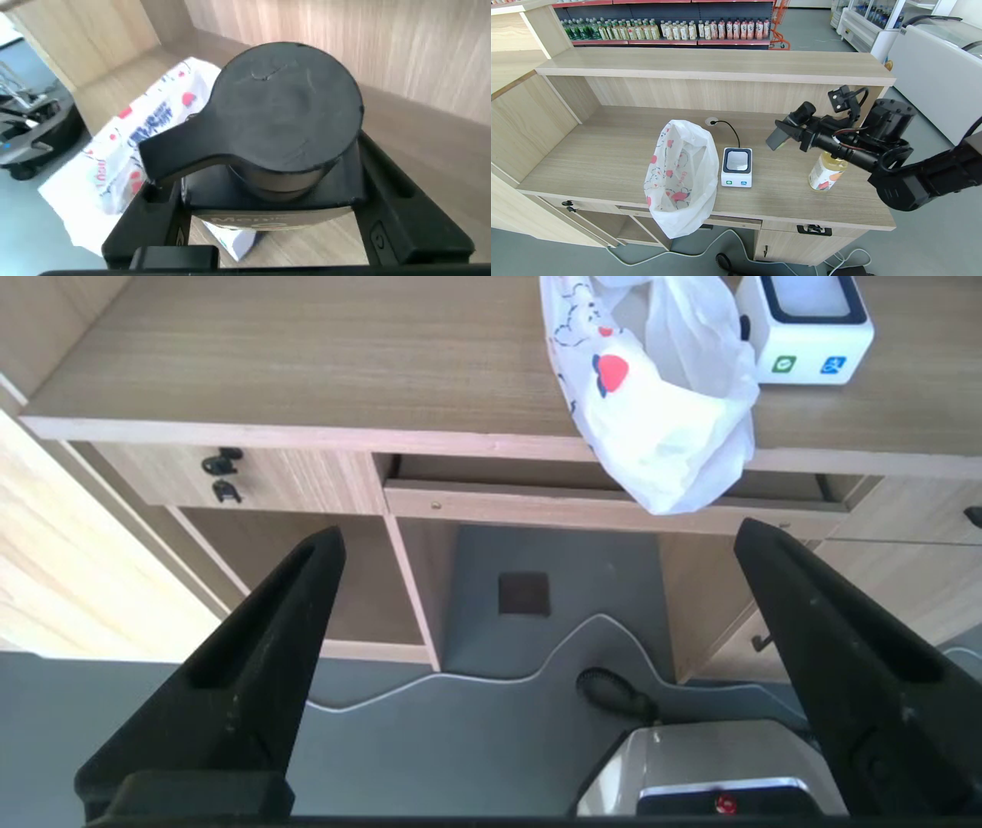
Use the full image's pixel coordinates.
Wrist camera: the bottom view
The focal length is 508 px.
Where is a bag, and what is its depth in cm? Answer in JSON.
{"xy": [660, 399], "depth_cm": 33.0}
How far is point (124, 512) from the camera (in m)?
0.60
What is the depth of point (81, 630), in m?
0.91
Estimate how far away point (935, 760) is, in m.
0.07
